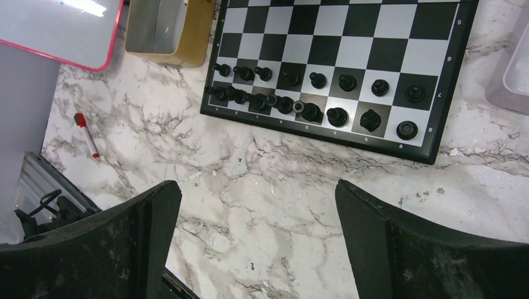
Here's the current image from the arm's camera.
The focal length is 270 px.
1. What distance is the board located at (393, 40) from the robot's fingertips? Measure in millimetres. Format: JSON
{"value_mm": 207}
